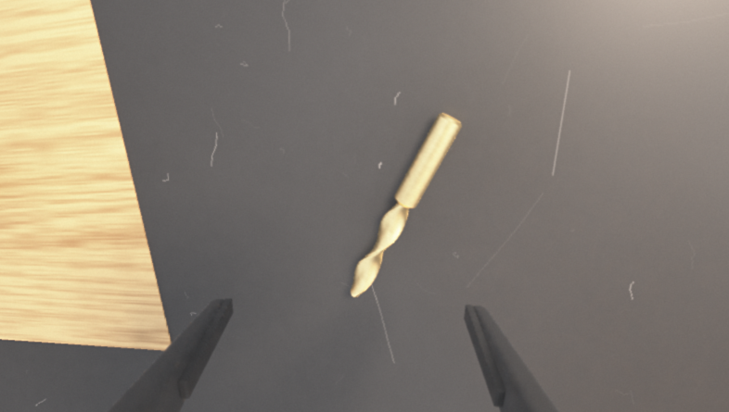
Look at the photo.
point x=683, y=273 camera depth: 15.7 centimeters
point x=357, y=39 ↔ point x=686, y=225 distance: 13.7 centimeters
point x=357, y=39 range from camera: 15.9 centimeters
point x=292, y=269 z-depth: 19.4 centimeters
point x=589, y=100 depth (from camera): 14.7 centimeters
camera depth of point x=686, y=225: 15.2 centimeters
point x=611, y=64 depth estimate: 14.3 centimeters
